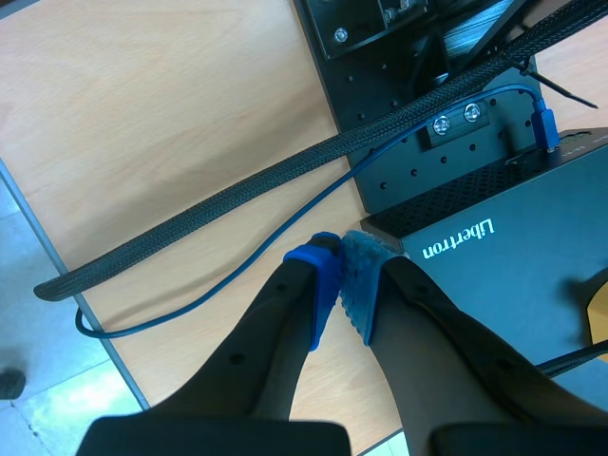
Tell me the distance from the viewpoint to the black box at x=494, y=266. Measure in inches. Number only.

10.8

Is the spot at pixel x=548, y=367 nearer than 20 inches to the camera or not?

Yes

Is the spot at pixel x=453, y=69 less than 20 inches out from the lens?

Yes

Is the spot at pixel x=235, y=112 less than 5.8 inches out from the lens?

No

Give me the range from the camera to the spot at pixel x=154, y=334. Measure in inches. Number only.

12.1

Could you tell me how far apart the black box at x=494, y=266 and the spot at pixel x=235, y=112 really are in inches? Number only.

9.0

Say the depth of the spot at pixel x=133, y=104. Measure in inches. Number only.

10.7

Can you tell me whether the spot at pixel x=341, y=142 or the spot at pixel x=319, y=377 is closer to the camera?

spot at pixel x=341, y=142

